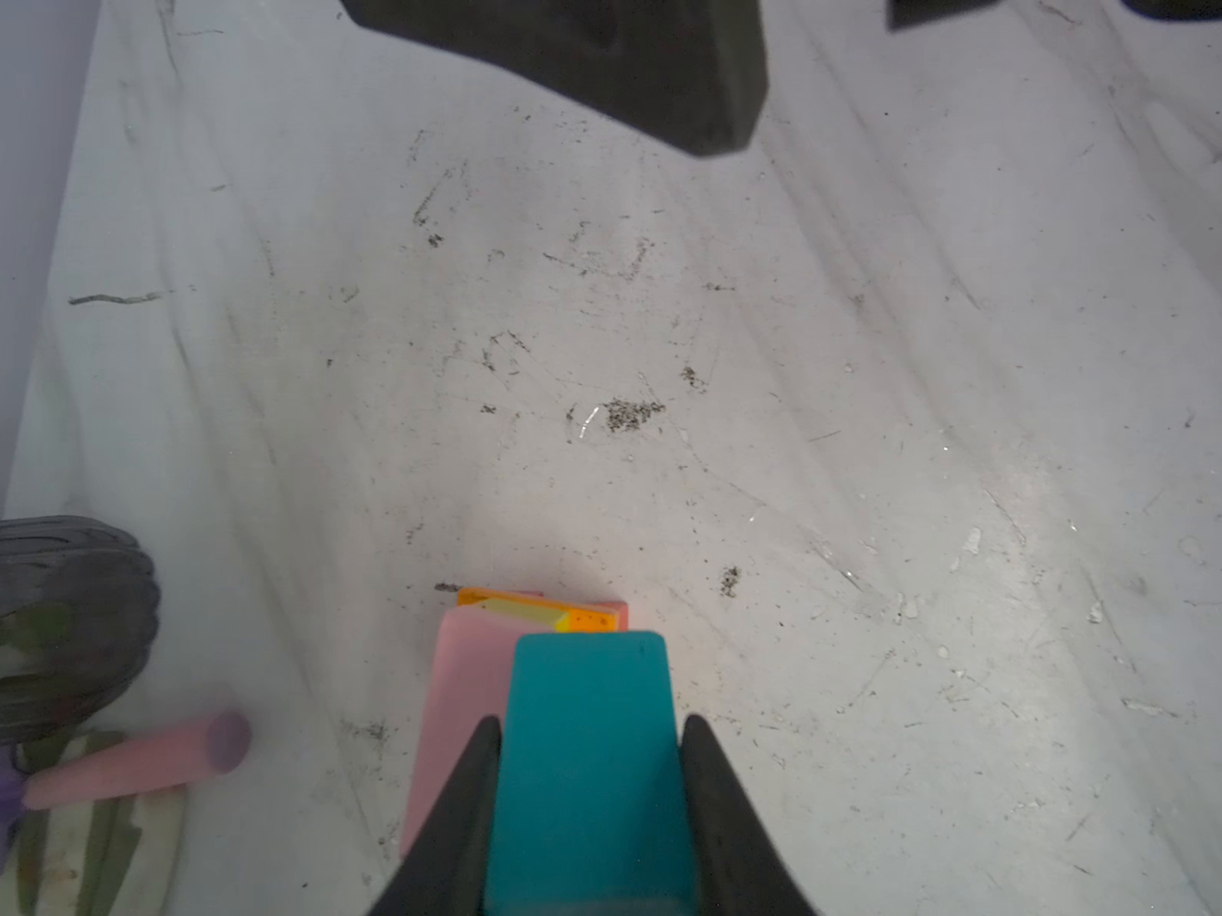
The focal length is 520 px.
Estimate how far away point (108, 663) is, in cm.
25.5
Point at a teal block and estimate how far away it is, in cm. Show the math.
Pixel: (590, 830)
Edges: (499, 776), (681, 776)
Apparent span = 681 − 499 = 182 px
Physical span ≈ 2.8 cm
Depth = focal length × physical span ÷ apparent span = 520 × 2.8 ÷ 182 = 8.0 cm
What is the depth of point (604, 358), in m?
0.254
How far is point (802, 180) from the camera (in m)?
0.247
